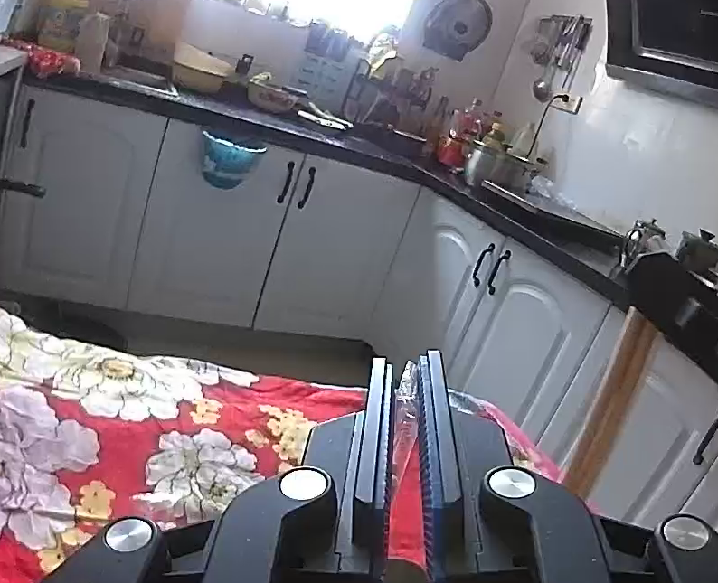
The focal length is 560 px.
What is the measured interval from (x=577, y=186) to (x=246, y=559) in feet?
6.60

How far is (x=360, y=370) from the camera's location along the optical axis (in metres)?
1.83

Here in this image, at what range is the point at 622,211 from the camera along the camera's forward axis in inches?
66.32

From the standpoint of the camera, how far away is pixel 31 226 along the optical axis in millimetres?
1330

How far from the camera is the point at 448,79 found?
2169mm

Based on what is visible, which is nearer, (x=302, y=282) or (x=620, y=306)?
(x=620, y=306)

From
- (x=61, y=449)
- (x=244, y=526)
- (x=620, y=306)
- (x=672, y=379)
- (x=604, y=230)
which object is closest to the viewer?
(x=244, y=526)

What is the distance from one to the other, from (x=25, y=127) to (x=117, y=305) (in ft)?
1.91

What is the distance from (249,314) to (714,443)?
1.34 meters

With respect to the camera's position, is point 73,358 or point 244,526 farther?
point 73,358

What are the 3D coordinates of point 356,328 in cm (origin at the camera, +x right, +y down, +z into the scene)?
(-0.8, 12.7, 191.3)

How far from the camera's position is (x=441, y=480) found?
8.2cm

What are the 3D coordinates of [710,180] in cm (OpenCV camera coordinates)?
(104.9, -31.8, 140.8)

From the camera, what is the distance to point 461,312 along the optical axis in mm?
1533

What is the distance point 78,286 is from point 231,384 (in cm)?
112.2

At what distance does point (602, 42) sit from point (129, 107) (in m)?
1.68

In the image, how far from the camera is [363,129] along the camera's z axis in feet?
6.41

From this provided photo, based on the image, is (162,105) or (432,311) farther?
(432,311)

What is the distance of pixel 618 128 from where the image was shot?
68.22 inches

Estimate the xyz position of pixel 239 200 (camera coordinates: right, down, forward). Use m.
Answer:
(-0.338, -0.253, 1.529)

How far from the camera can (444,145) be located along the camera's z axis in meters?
1.98

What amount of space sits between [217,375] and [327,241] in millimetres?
1145

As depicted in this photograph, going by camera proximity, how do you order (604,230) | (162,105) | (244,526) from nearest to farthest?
(244,526)
(162,105)
(604,230)
